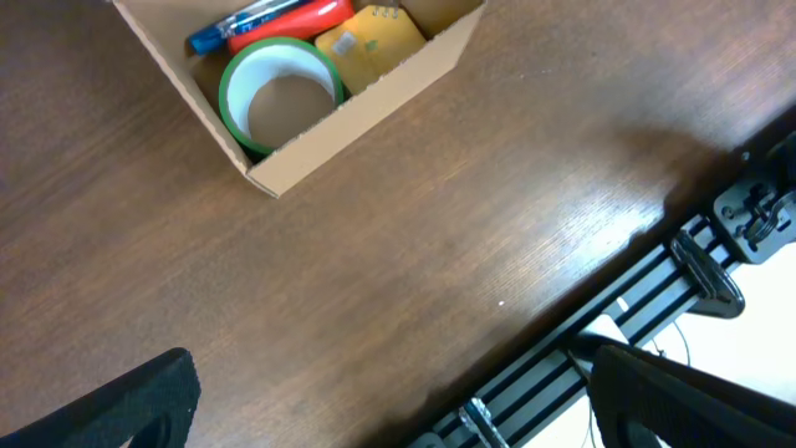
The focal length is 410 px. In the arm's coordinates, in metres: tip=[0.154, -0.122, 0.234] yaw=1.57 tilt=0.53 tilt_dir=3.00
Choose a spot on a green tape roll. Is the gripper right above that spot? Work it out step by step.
Green tape roll: pixel (280, 56)
Where the gripper would land: (373, 285)
Offset right in the picture ≈ -0.076 m
Offset up in the picture ≈ 0.179 m
Picture right, in the arm's axes = (cos(yaw), sin(yaw)) = (cos(1.57), sin(1.57)) = (0.001, 1.000)
Picture up, in the arm's axes = (-sin(yaw), cos(yaw)) = (-1.000, 0.001)
Move = offset right × picture right + offset up × picture up = -0.076 × (0.001, 1.000) + 0.179 × (-1.000, 0.001) = (-0.179, -0.076) m
New position = tip + move = (0.154, -0.122) + (-0.179, -0.076) = (-0.025, -0.198) m
Length of the move = √((-0.179)² + (-0.076)²) = 0.194 m
Lined up (within 0.02 m)? 0.194 ≥ 0.02, so no
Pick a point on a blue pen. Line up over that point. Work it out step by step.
Blue pen: pixel (208, 39)
Where the gripper would land: (373, 285)
Offset right in the picture ≈ -0.130 m
Offset up in the picture ≈ 0.188 m
Picture right, in the arm's axes = (cos(yaw), sin(yaw)) = (cos(1.57), sin(1.57)) = (0.001, 1.000)
Picture up, in the arm's axes = (-sin(yaw), cos(yaw)) = (-1.000, 0.001)
Move = offset right × picture right + offset up × picture up = -0.130 × (0.001, 1.000) + 0.188 × (-1.000, 0.001) = (-0.188, -0.130) m
New position = tip + move = (0.154, -0.122) + (-0.188, -0.130) = (-0.034, -0.252) m
Length of the move = √((-0.188)² + (-0.130)²) = 0.229 m
Lined up to begin with (within 0.02 m)? 0.229 ≥ 0.02, so no
